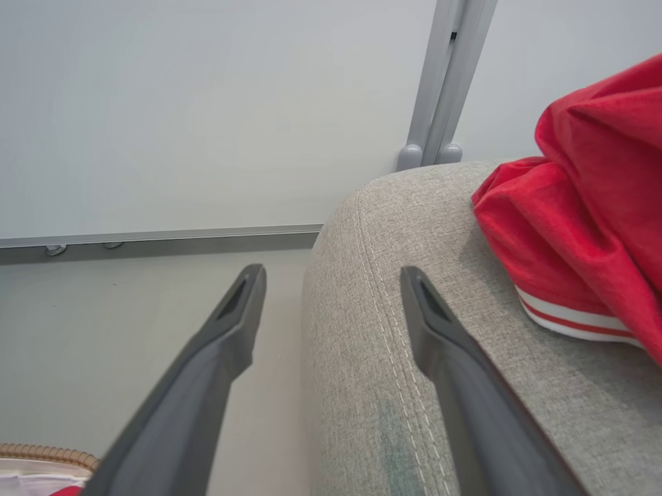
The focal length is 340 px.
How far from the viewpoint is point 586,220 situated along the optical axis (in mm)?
133

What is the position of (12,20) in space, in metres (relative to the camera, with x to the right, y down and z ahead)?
(-0.374, -0.268, 0.361)

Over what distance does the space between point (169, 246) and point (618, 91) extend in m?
0.706

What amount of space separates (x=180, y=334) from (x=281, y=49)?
44.7 cm

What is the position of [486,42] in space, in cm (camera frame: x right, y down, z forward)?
(21.7, -28.7, 46.8)

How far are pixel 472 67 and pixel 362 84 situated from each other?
0.533 ft

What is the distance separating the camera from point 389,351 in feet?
0.586

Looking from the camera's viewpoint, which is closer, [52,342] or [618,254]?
[618,254]

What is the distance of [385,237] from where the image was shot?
0.233 m

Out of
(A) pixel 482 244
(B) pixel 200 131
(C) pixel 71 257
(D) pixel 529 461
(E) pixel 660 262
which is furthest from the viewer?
(C) pixel 71 257

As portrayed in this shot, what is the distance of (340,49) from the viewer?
1.468 ft

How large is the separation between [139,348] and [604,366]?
56.3 cm

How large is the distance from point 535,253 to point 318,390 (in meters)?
0.153

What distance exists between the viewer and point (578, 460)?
0.401ft

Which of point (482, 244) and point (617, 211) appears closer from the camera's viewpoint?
point (617, 211)

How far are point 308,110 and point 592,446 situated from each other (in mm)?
480

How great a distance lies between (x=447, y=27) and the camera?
0.452 metres

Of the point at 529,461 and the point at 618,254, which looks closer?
the point at 529,461

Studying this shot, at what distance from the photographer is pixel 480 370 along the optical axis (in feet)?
0.227

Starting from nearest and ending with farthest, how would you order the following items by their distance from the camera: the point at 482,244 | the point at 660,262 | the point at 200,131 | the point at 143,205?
1. the point at 660,262
2. the point at 482,244
3. the point at 200,131
4. the point at 143,205

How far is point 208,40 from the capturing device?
415 millimetres

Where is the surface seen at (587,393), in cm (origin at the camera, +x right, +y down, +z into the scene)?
(10.5, 5.9, 13.7)

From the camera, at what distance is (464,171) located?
0.913ft
